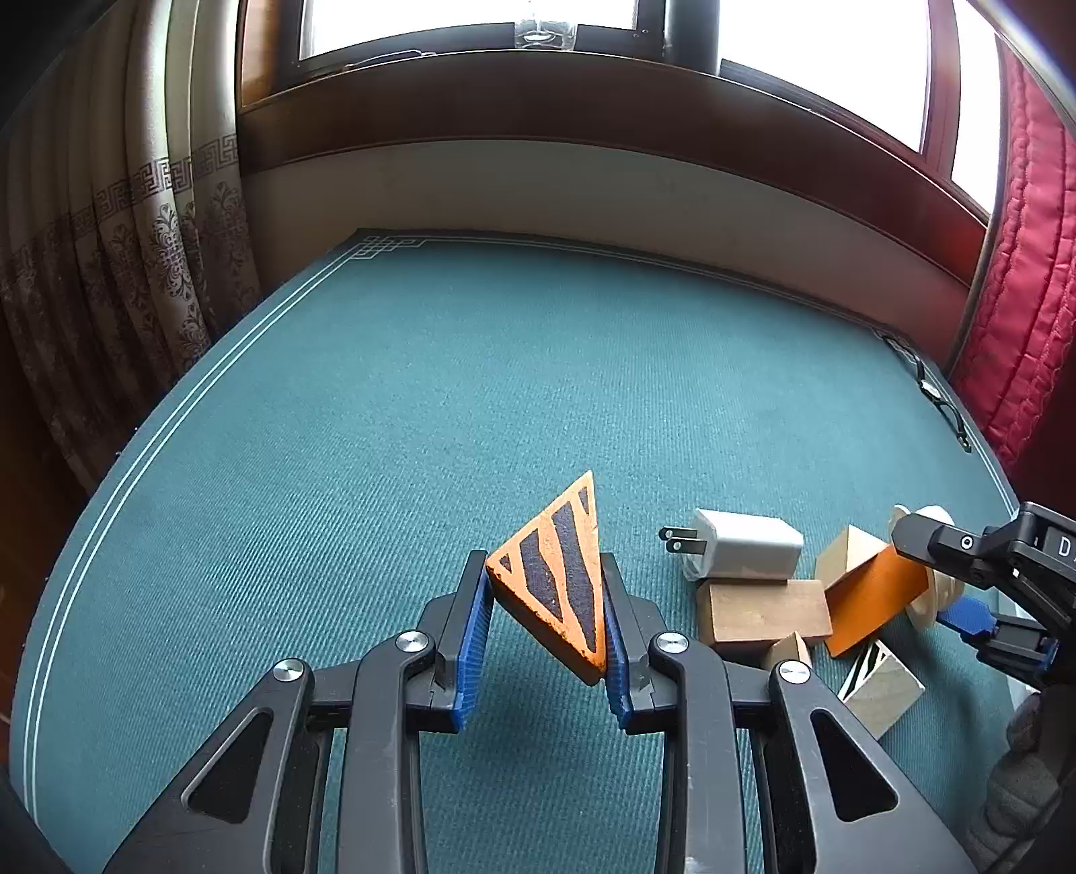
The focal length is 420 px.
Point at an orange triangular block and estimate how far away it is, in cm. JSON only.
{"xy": [547, 571], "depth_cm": 10.2}
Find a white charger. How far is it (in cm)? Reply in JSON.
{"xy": [726, 544], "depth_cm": 14.1}
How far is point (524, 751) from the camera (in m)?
0.113
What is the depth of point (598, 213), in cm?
40.4
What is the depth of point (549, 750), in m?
0.114
